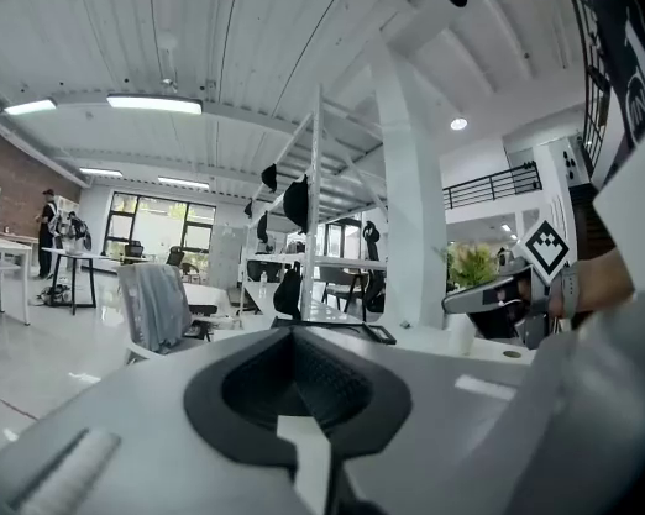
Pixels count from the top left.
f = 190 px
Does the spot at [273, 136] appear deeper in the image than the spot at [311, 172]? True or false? true
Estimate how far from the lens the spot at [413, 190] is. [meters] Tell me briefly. Depth: 0.87 m.
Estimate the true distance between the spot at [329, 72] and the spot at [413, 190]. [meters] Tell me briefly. Roughly 1.77 m in a straight line.
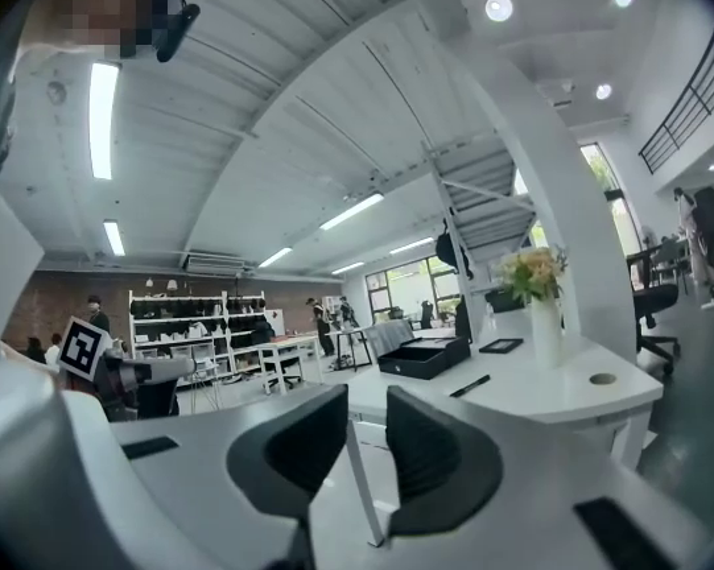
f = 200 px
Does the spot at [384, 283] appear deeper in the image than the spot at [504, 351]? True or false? true
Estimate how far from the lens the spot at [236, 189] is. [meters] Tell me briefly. Depth: 2.47 m.
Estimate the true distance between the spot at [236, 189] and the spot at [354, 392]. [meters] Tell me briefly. Roughly 3.06 m in a straight line.
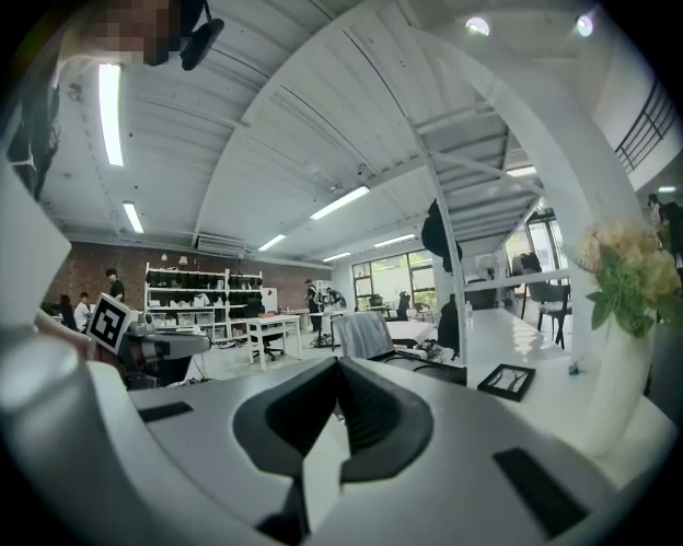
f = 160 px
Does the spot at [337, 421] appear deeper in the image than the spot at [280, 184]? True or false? false
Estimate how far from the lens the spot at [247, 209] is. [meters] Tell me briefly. Depth: 3.00 m.
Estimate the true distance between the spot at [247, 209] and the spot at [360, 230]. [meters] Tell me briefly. Roughly 2.99 m in a straight line.
